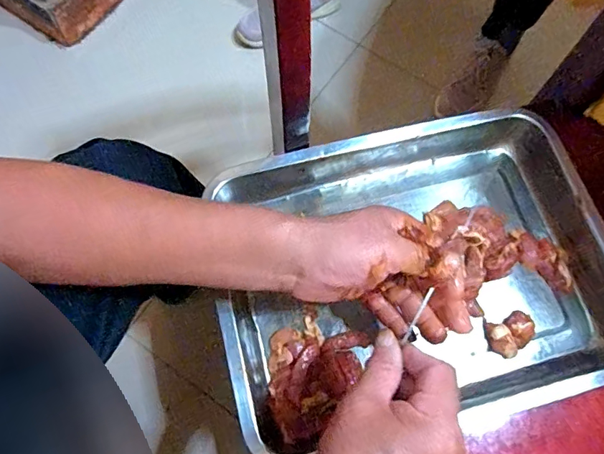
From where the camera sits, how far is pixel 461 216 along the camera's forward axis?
427 millimetres

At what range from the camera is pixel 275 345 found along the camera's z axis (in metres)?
0.39

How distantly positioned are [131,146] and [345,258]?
0.25 metres

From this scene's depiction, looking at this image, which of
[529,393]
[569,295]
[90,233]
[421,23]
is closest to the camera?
[90,233]

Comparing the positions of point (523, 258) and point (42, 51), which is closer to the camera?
point (523, 258)

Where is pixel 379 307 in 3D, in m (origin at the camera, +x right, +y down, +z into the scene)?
(0.060, 0.062, 0.346)

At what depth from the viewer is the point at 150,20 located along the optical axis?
1057mm

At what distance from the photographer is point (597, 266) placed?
42.5 cm

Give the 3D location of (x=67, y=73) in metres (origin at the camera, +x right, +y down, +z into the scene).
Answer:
(-0.561, -0.367, 1.073)

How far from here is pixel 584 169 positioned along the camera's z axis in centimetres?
51.7

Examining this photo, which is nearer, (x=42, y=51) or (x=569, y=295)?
(x=569, y=295)

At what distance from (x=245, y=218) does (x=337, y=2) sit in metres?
0.97

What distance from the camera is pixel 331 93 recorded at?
1.02 meters

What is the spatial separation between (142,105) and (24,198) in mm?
758

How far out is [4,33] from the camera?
106.7 cm

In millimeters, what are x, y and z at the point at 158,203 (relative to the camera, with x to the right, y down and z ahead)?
(-98, -16, 308)

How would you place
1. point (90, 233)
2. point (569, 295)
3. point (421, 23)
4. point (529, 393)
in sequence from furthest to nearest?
point (421, 23)
point (569, 295)
point (529, 393)
point (90, 233)

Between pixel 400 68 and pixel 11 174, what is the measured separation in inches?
35.85

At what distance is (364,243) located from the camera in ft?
0.94

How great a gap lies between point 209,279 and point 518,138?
34.2 centimetres

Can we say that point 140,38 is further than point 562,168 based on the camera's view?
Yes

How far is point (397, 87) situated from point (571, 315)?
0.73 metres

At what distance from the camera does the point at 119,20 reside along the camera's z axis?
3.425 feet
